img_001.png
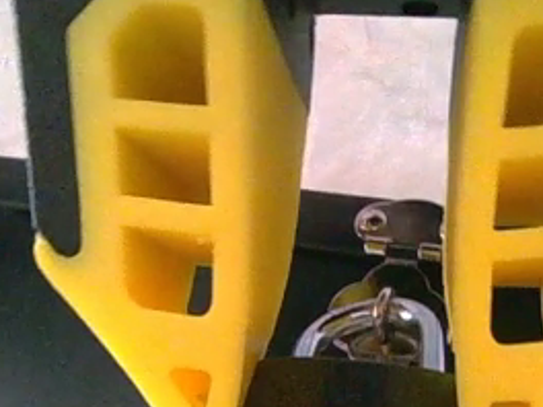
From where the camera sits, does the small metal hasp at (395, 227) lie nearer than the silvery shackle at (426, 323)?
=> no
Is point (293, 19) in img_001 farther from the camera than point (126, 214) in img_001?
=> yes
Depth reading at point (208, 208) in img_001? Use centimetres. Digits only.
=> 9.3
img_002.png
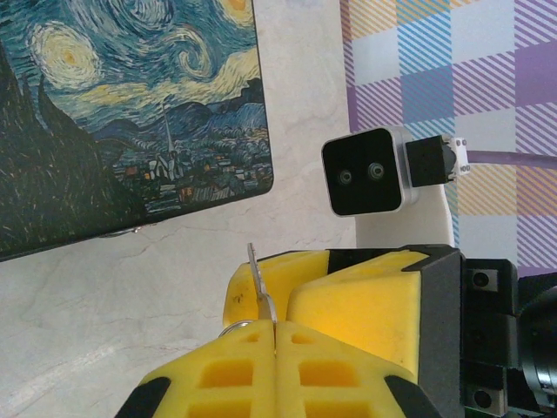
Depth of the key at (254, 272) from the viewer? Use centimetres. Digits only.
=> 12.3
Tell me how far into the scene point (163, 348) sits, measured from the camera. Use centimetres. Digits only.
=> 30.8
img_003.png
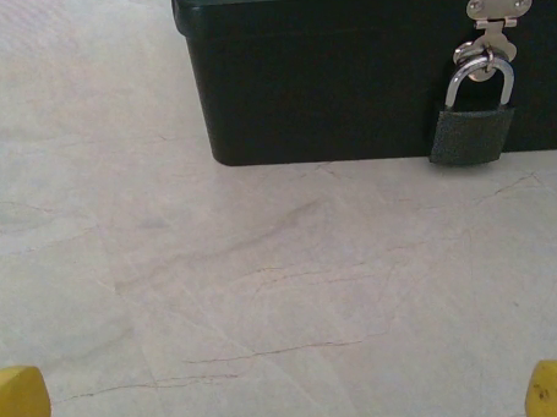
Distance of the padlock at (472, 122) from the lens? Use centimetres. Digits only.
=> 20.1
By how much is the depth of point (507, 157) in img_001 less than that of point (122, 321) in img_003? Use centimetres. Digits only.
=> 10.2
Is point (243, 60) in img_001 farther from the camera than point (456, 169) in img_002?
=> no
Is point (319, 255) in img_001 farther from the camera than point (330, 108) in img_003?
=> no
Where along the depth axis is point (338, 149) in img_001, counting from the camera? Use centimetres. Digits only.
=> 44.9
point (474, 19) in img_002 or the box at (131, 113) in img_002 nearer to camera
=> box at (131, 113) in img_002
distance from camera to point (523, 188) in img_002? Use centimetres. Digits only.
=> 55.8
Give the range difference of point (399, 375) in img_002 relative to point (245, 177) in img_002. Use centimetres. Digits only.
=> -20.7
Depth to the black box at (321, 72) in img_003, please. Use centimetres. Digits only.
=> 19.7
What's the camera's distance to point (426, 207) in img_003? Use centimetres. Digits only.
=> 21.4
